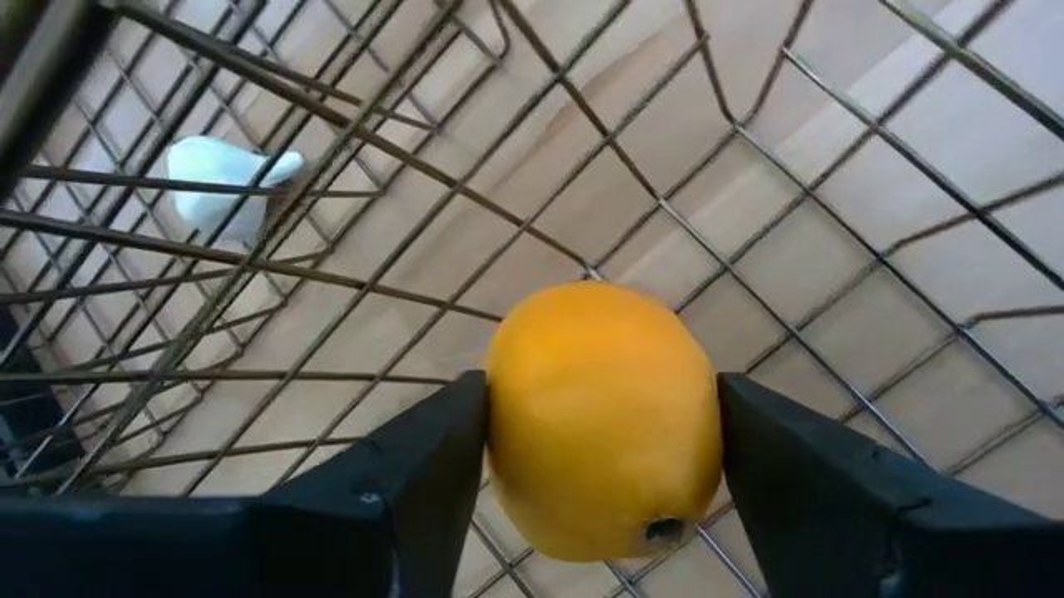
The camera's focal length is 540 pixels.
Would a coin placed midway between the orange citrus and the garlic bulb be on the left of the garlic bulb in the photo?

no

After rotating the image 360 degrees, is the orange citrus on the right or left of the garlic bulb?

right

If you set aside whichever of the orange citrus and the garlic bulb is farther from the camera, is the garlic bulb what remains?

no

